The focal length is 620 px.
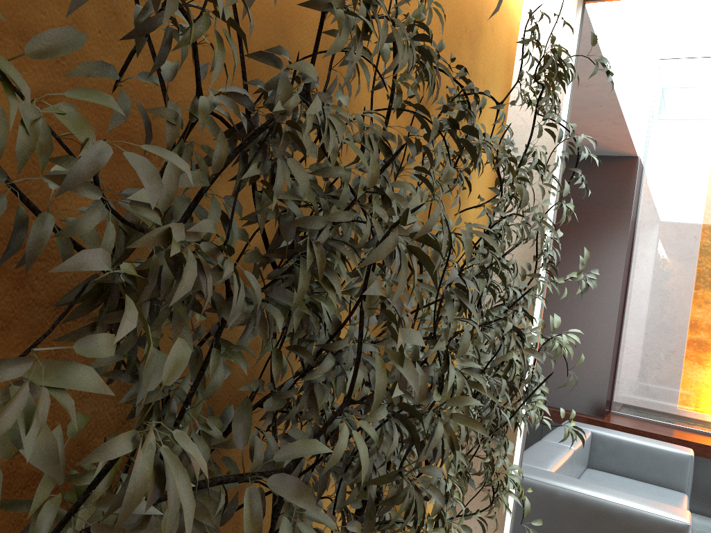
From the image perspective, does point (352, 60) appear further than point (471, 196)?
No

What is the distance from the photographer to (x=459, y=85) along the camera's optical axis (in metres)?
1.59

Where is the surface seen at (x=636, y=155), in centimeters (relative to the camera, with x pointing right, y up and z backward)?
(254, 100, -557)

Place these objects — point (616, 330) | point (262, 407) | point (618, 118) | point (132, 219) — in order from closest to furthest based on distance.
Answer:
point (132, 219) → point (262, 407) → point (618, 118) → point (616, 330)

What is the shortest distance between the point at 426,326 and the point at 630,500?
5.80 ft

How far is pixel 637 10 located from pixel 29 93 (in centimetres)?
486

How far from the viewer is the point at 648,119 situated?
19.7ft

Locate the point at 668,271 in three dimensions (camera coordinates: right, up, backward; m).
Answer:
(2.96, -0.04, -5.81)

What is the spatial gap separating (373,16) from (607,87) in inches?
134

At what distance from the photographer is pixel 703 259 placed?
5.68 metres

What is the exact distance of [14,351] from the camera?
0.94 m

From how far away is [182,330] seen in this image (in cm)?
93

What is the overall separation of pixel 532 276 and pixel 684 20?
12.8 feet

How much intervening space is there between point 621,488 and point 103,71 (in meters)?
4.32

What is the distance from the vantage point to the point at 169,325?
1.21m

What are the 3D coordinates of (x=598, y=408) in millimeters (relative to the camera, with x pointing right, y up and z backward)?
(2193, -1283, -5564)

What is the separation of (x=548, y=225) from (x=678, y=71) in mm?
5426

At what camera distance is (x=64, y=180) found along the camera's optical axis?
1.69ft

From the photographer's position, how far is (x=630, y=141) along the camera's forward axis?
5.13 metres

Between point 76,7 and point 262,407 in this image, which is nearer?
point 76,7

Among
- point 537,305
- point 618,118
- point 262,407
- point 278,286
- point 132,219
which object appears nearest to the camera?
point 132,219

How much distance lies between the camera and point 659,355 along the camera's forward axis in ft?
19.0
